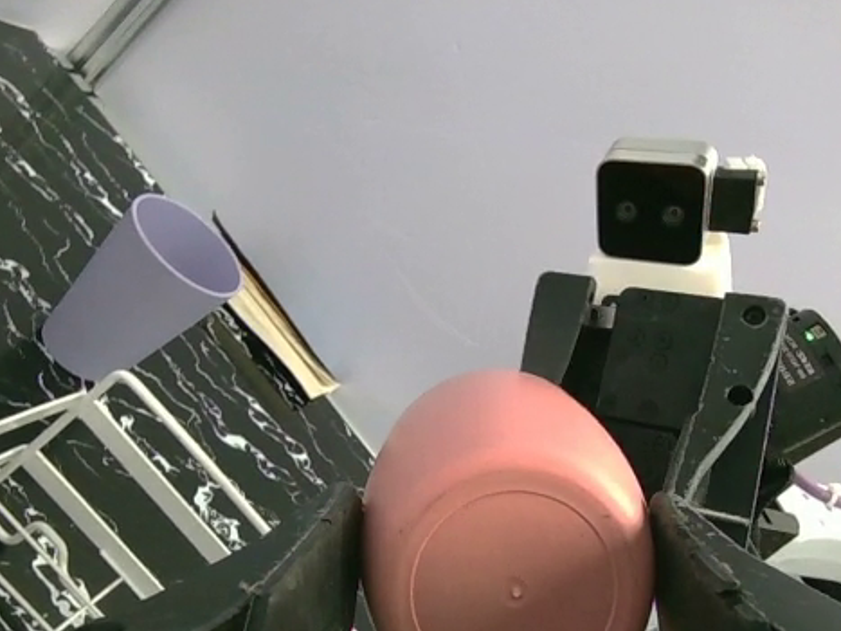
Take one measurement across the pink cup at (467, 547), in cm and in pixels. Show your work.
Actual span ≈ 5.2 cm
Opposite edges: (364, 547), (651, 547)
Span in the image = 651 − 364 = 287 px
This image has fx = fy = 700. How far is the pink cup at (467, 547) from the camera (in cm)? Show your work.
Distance = focal length × actual span / span in the image = 700 × 5.2 / 287 = 12.7 cm
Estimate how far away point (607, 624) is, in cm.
12.5
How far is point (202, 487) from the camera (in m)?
0.55
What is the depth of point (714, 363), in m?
0.23
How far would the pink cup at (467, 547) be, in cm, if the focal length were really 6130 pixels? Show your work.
Distance = focal length × actual span / span in the image = 6130 × 5.2 / 287 = 111.1 cm
